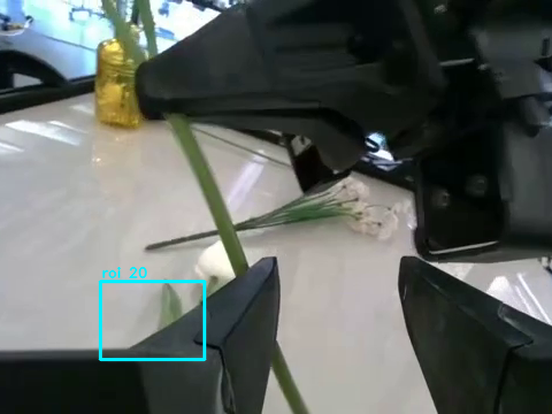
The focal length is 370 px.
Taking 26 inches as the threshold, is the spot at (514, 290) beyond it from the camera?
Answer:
No
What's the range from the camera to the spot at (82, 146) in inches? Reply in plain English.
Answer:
The range from the camera to the spot at (82, 146) is 17.3 inches.
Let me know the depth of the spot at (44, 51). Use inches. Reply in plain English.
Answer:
The camera is separated from the spot at (44, 51) by 131.6 inches.
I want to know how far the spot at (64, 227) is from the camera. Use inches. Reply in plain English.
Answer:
The photo places the spot at (64, 227) at a depth of 12.4 inches.
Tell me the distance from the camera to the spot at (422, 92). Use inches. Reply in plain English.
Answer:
From where the picture was taken, the spot at (422, 92) is about 4.1 inches away.
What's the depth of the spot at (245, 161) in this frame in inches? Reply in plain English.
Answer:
Measured from the camera, the spot at (245, 161) is 20.6 inches away.
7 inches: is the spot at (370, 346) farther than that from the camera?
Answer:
Yes
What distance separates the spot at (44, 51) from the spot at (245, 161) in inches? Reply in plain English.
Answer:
Between the spot at (44, 51) and the spot at (245, 161), the distance is 143.8 inches.
